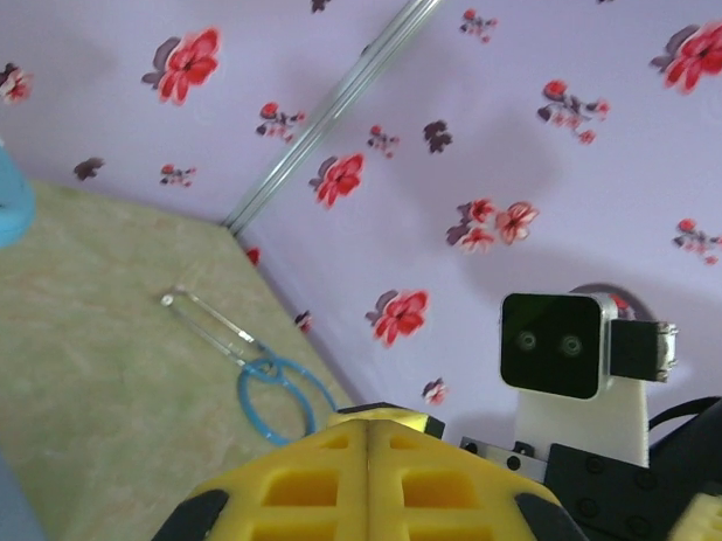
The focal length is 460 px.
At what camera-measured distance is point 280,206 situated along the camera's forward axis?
897 millimetres

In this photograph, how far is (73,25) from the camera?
495 millimetres

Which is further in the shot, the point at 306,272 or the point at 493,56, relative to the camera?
the point at 306,272

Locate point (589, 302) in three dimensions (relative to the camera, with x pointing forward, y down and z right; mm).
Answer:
(178, 12, 89)

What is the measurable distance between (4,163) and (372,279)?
60.4 centimetres

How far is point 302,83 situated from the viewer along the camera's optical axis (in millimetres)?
776

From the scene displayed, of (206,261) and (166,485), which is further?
(206,261)

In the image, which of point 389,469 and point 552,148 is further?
point 552,148

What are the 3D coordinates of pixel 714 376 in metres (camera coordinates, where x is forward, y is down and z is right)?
(0.602, 0.141, 0.471)

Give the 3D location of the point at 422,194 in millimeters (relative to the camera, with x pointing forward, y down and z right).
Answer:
(786, -130, 105)

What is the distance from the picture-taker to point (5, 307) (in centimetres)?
40.5

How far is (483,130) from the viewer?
2.464 feet

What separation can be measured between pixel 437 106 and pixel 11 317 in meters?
0.665

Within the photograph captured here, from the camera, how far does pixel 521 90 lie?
0.731 metres

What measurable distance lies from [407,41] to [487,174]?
290mm

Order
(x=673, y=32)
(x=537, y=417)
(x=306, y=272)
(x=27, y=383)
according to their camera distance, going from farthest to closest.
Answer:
(x=306, y=272) > (x=673, y=32) > (x=27, y=383) > (x=537, y=417)

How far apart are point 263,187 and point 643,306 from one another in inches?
26.58

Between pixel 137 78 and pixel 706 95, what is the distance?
0.767 meters

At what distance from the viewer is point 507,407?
27.69 inches

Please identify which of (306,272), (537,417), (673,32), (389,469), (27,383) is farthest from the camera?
(306,272)

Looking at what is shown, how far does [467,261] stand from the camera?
74.6 cm

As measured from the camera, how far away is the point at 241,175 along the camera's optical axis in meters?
0.846

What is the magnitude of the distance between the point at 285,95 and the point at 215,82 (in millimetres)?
139
